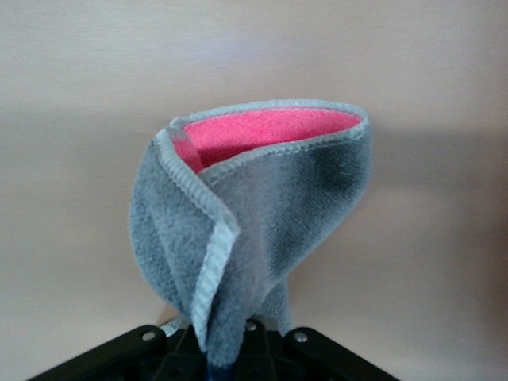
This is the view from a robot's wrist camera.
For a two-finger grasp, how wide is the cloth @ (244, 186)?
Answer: 94 mm
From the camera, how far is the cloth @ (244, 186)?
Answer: 125 mm
